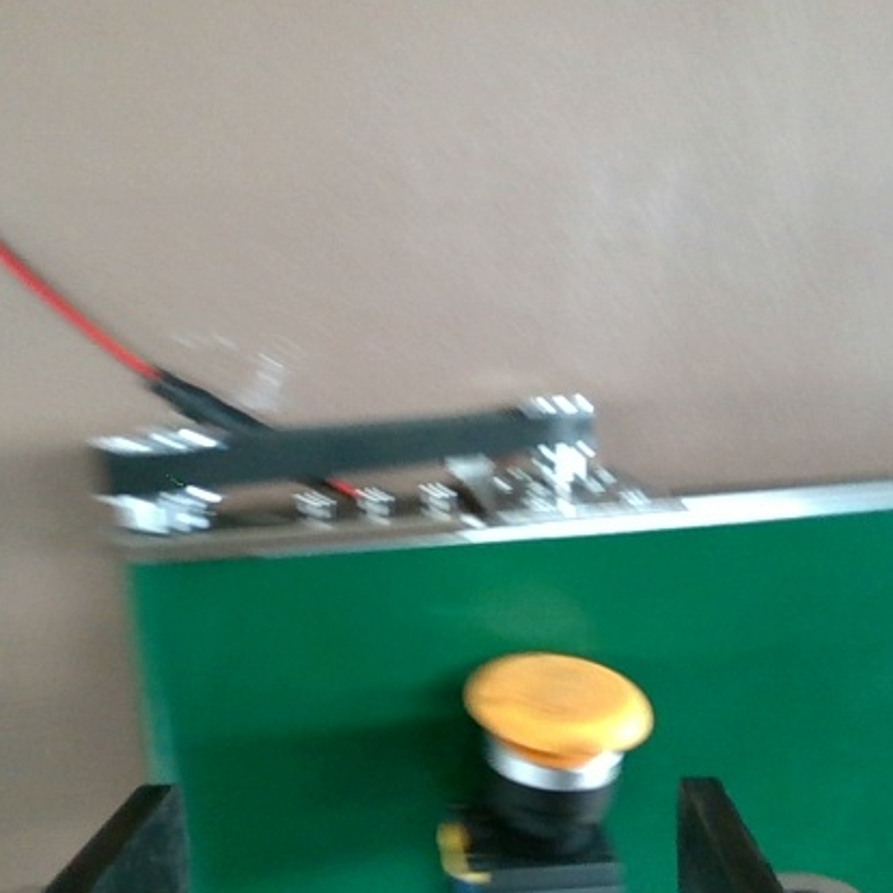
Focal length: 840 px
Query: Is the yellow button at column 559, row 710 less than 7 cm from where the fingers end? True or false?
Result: true
